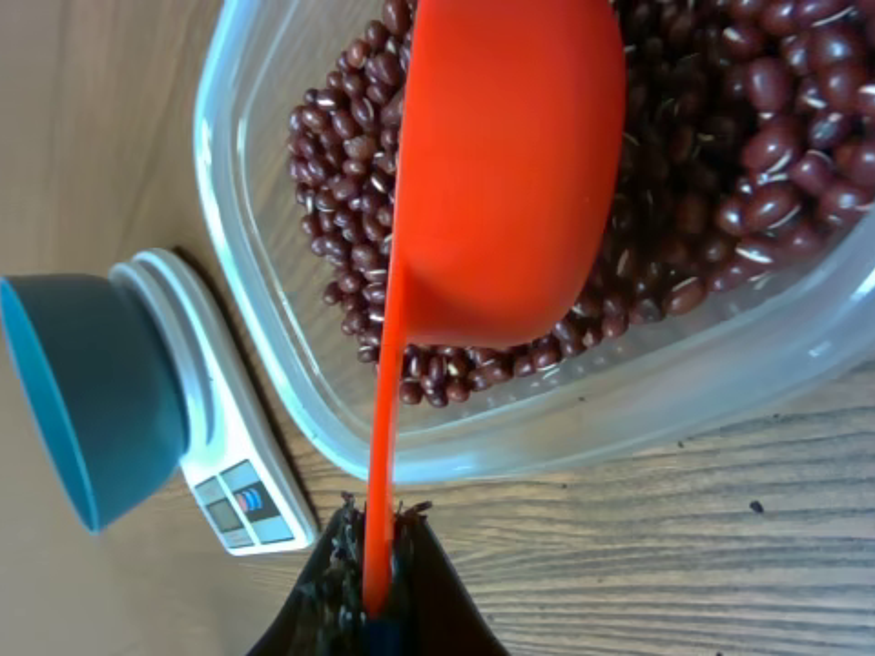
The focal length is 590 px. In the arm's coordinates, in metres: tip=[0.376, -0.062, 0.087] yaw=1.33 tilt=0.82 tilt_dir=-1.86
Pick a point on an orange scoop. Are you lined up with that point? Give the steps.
Orange scoop: pixel (514, 102)
Going straight down, the gripper lands at: (667, 361)
Gap right in the picture: about 0.000 m
Gap up in the picture: about 0.065 m
Picture right, in the arm's axes = (cos(yaw), sin(yaw)) = (cos(1.33), sin(1.33)) = (0.238, 0.971)
Picture up, in the arm's axes = (-sin(yaw), cos(yaw)) = (-0.971, 0.238)
Move = gap right * picture right + gap up * picture up = 0.000 * (0.238, 0.971) + 0.065 * (-0.971, 0.238) = (-0.063, 0.015) m
Goal = tip + move = (0.376, -0.062) + (-0.063, 0.015) = (0.313, -0.047) m
Distance to move = sqrt((-0.063)^2 + 0.015^2) = 0.065 m
Lined up (within 0.02 m)? 0.065 >= 0.02, so no
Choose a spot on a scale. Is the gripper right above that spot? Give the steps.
Scale: pixel (236, 467)
Going straight down, the gripper lands at: (667, 361)
Gap right in the picture: about -0.237 m
Gap up in the picture: about -0.154 m
Picture right, in the arm's axes = (cos(yaw), sin(yaw)) = (cos(1.33), sin(1.33)) = (0.238, 0.971)
Picture up, in the arm's axes = (-sin(yaw), cos(yaw)) = (-0.971, 0.238)
Move = gap right * picture right + gap up * picture up = -0.237 * (0.238, 0.971) + (-0.154) * (-0.971, 0.238) = (0.093, -0.267) m
Goal = tip + move = (0.376, -0.062) + (0.093, -0.267) = (0.469, -0.329) m
Distance to move = sqrt(0.093^2 + (-0.267)^2) = 0.283 m
Lined up (within 0.02 m)? 0.283 >= 0.02, so no
